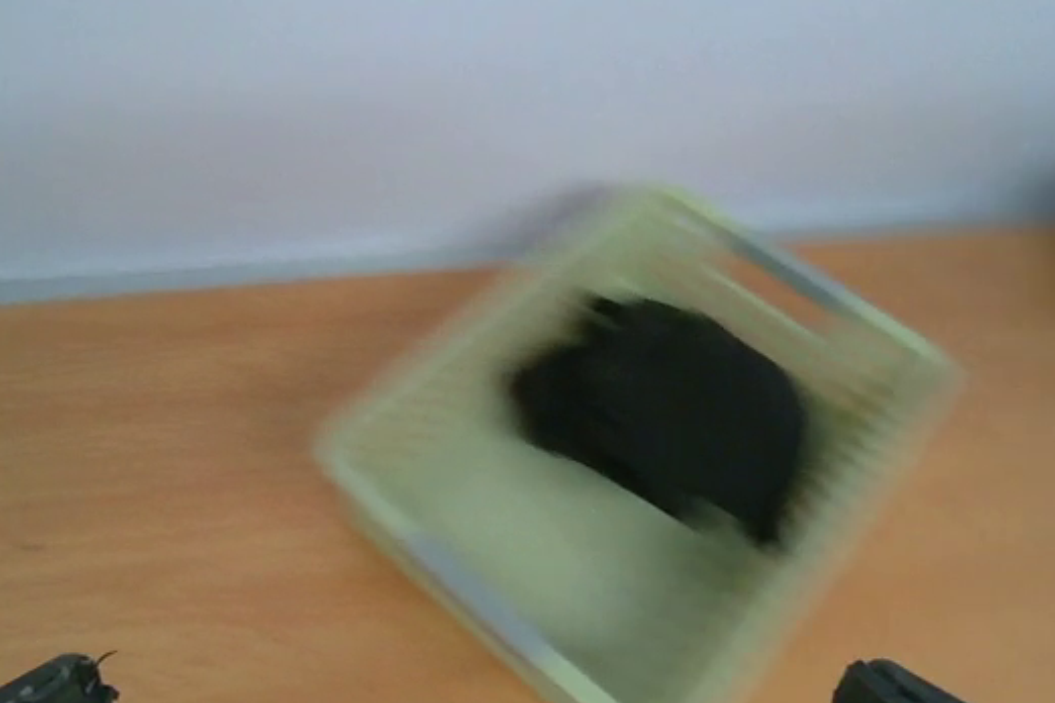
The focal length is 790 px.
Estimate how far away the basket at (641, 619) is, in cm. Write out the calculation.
Actual span ≈ 25.8 cm
Edges: (457, 318), (819, 583)
Span in the image = √((819 − 457)² + (583 − 318)²) = 449 px
Depth = focal length × actual span ÷ span in the image = 790 × 25.8 ÷ 449 = 45.4 cm
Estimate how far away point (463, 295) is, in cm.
53.8
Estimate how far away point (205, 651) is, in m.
0.394
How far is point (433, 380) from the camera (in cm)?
42.6
